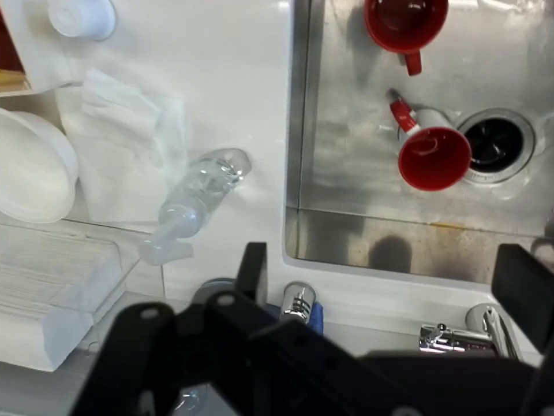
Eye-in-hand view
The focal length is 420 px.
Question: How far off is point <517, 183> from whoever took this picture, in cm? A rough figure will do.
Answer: 62 centimeters from the camera.

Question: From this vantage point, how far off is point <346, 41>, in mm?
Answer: Maybe 579 millimeters.

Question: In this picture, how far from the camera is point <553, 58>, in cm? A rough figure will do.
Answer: Its depth is about 54 centimeters.

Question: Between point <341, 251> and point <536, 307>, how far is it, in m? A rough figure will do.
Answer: 0.49 meters

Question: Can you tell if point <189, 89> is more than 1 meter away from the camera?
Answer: No

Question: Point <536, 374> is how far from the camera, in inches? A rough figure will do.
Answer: About 3 inches.

